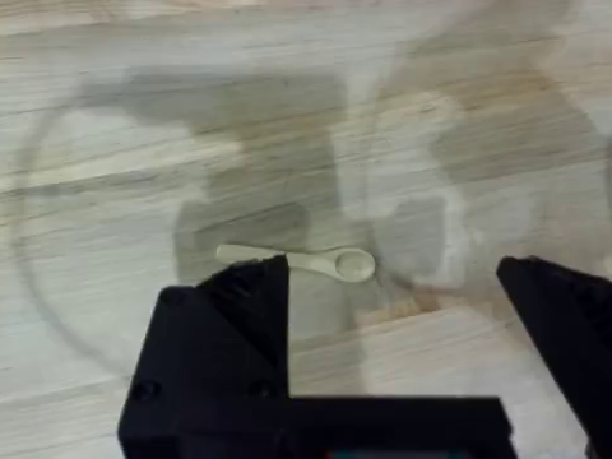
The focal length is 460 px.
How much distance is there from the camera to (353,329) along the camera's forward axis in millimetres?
343

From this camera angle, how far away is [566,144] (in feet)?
1.160

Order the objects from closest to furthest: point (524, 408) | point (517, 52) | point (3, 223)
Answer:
point (3, 223), point (517, 52), point (524, 408)

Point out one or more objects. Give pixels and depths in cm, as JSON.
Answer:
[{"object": "small pale spoon", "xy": [306, 260], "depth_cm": 32.6}]

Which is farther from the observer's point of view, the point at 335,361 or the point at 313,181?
the point at 335,361

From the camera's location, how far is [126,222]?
30.4 centimetres

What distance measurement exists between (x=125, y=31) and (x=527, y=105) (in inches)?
11.06

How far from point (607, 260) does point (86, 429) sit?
1.347 feet

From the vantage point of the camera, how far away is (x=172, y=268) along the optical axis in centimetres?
31.3

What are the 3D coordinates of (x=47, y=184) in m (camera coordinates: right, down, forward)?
(-0.165, -0.029, 0.292)

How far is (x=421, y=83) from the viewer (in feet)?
1.074

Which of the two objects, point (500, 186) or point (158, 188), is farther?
point (500, 186)

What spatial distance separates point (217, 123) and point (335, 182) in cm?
9.0

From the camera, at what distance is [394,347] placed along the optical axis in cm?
35.1

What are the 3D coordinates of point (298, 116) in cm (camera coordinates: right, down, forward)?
(-0.5, -7.6, 31.5)

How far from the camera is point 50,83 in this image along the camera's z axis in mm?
284

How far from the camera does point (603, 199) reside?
1.200 ft

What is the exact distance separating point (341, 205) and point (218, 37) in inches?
5.42
